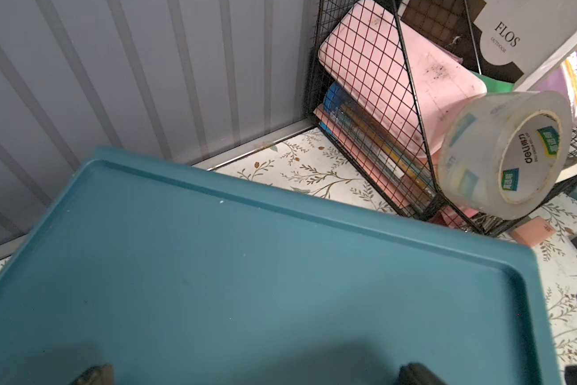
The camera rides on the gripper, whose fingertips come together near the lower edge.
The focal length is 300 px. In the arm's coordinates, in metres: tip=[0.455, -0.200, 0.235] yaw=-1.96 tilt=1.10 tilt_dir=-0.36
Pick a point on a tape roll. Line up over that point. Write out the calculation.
Tape roll: at (510, 174)
Going straight down, the gripper lands at: (251, 379)
Error right in the image ~ 0.263 m
Error up in the image ~ 0.193 m
Image right, in the arm's axes = (cos(yaw), sin(yaw)) = (cos(-1.96), sin(-1.96)) = (-0.379, -0.925)
Image up, in the arm's axes = (-sin(yaw), cos(yaw)) = (0.925, -0.379)
Move = error right * image right + error up * image up = 0.263 * (-0.379, -0.925) + 0.193 * (0.925, -0.379) = (0.079, -0.316) m
Target = tip + move = (0.455, -0.200) + (0.079, -0.316) = (0.534, -0.516) m
Length of the move = sqrt(0.079**2 + (-0.316)**2) = 0.326 m
Lined up already (within 0.02 m)? 0.326 >= 0.02, so no
